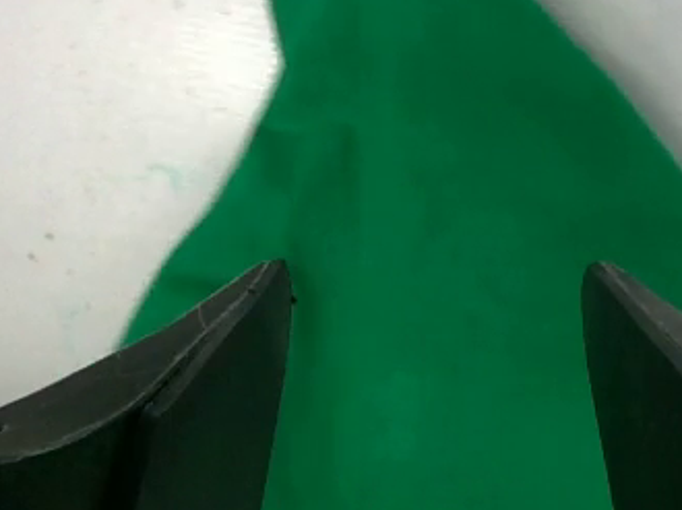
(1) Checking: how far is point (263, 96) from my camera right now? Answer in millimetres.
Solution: 269 millimetres
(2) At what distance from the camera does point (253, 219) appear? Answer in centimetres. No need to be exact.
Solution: 29 centimetres
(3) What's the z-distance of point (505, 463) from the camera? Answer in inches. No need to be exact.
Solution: 11 inches
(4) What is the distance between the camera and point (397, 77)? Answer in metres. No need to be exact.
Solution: 0.24 metres
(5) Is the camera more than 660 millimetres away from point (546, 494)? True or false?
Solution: false
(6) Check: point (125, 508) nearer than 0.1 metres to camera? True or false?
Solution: true
